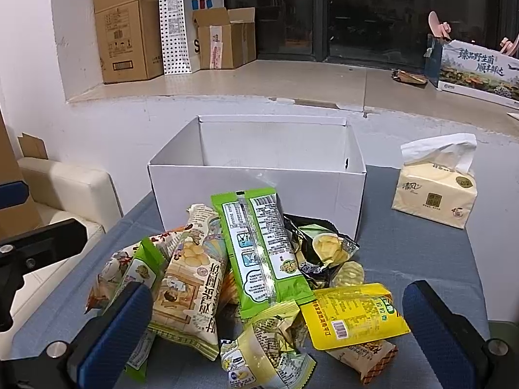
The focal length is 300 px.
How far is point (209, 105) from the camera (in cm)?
65.1
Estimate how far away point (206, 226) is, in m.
0.34
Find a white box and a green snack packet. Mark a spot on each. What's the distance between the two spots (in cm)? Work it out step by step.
White box: at (309, 158), depth ≈ 57.0 cm
Green snack packet: at (268, 277), depth ≈ 30.4 cm
Gap in the image plane ≈ 17.3 cm
Depth gap = 57.0 - 30.4 = 26.6 cm
Total distance = √(gap in the image plane² + depth gap²) = √(17.3² + 26.6²) = 31.7 cm
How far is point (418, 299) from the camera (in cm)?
9.6
